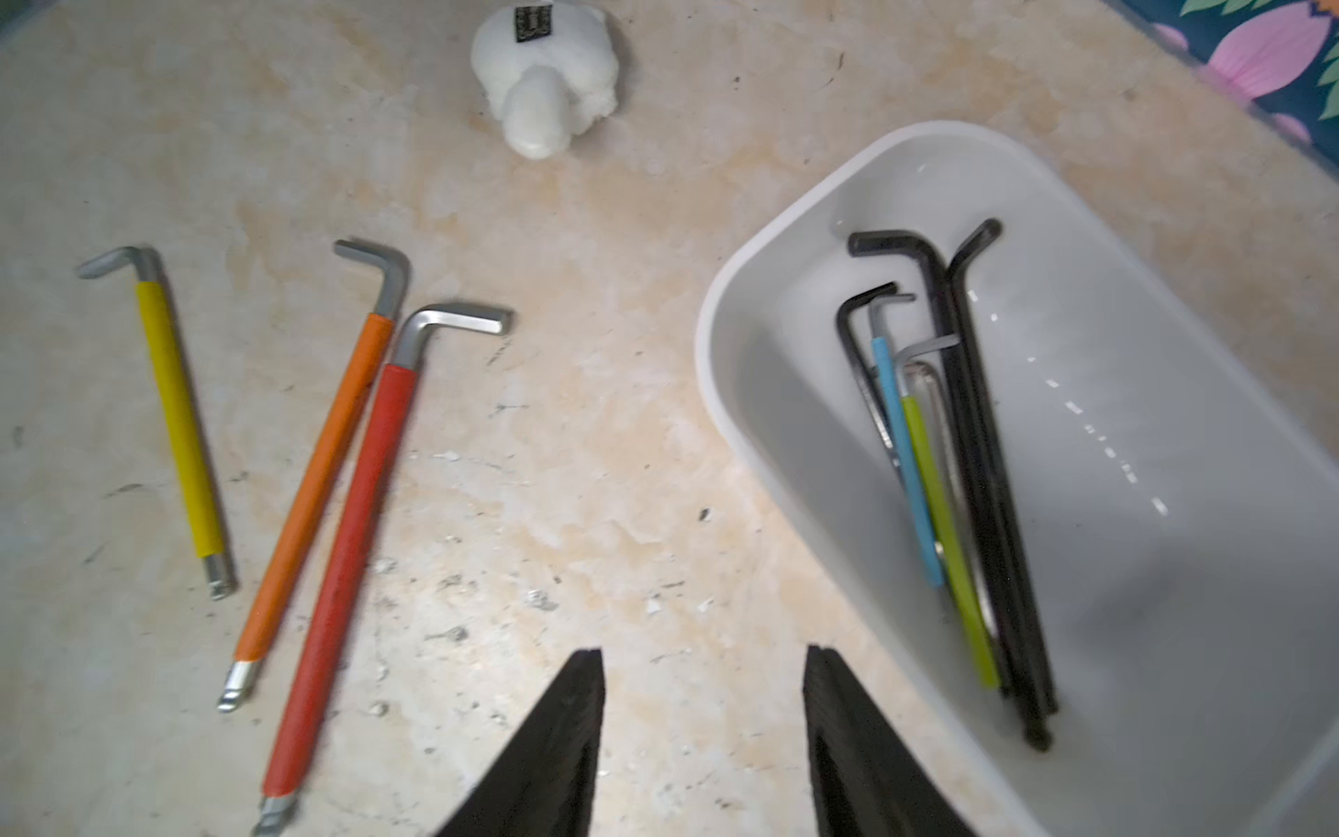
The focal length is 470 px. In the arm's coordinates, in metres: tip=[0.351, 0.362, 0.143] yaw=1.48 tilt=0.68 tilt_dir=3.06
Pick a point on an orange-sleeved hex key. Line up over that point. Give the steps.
Orange-sleeved hex key: pixel (319, 479)
Going straight down, the gripper lands at: (683, 592)
Offset right in the image ≈ -0.172 m
Offset up in the image ≈ 0.047 m
Image right, in the arm's axes = (cos(yaw), sin(yaw)) = (cos(1.48), sin(1.48)) = (0.091, 0.996)
Image up, in the arm's axes = (-sin(yaw), cos(yaw)) = (-0.996, 0.091)
Move = offset right × image right + offset up × image up = -0.172 × (0.091, 0.996) + 0.047 × (-0.996, 0.091) = (-0.062, -0.167) m
New position = tip + move = (0.351, 0.362) + (-0.062, -0.167) = (0.289, 0.195) m
Length of the move = √((-0.062)² + (-0.167)²) = 0.178 m
Already lined up (within 0.02 m)? 0.178 ≥ 0.02, so no
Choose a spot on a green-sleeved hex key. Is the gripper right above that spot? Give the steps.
Green-sleeved hex key: pixel (950, 551)
Going straight down, the gripper lands at: (683, 592)
Offset right in the image ≈ 0.117 m
Offset up in the image ≈ 0.019 m
Image right, in the arm's axes = (cos(yaw), sin(yaw)) = (cos(1.48), sin(1.48)) = (0.091, 0.996)
Image up, in the arm's axes = (-sin(yaw), cos(yaw)) = (-0.996, 0.091)
Move = offset right × image right + offset up × image up = 0.117 × (0.091, 0.996) + 0.019 × (-0.996, 0.091) = (-0.008, 0.118) m
New position = tip + move = (0.351, 0.362) + (-0.008, 0.118) = (0.343, 0.480) m
Length of the move = √((-0.008)² + 0.118²) = 0.118 m
Lined up (within 0.02 m)? 0.118 ≥ 0.02, so no
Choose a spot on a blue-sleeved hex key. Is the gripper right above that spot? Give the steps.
Blue-sleeved hex key: pixel (908, 464)
Going straight down, the gripper lands at: (683, 592)
Offset right in the image ≈ 0.101 m
Offset up in the image ≈ 0.054 m
Image right, in the arm's axes = (cos(yaw), sin(yaw)) = (cos(1.48), sin(1.48)) = (0.091, 0.996)
Image up, in the arm's axes = (-sin(yaw), cos(yaw)) = (-0.996, 0.091)
Move = offset right × image right + offset up × image up = 0.101 × (0.091, 0.996) + 0.054 × (-0.996, 0.091) = (-0.045, 0.106) m
New position = tip + move = (0.351, 0.362) + (-0.045, 0.106) = (0.306, 0.468) m
Length of the move = √((-0.045)² + 0.106²) = 0.115 m
Lined up (within 0.02 m)? 0.115 ≥ 0.02, so no
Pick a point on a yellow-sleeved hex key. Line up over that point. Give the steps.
Yellow-sleeved hex key: pixel (180, 429)
Going straight down, the gripper lands at: (683, 592)
Offset right in the image ≈ -0.244 m
Offset up in the image ≈ 0.068 m
Image right, in the arm's axes = (cos(yaw), sin(yaw)) = (cos(1.48), sin(1.48)) = (0.091, 0.996)
Image up, in the arm's axes = (-sin(yaw), cos(yaw)) = (-0.996, 0.091)
Move = offset right × image right + offset up × image up = -0.244 × (0.091, 0.996) + 0.068 × (-0.996, 0.091) = (-0.090, -0.237) m
New position = tip + move = (0.351, 0.362) + (-0.090, -0.237) = (0.261, 0.125) m
Length of the move = √((-0.090)² + (-0.237)²) = 0.254 m
Already lined up (within 0.02 m)? 0.254 ≥ 0.02, so no
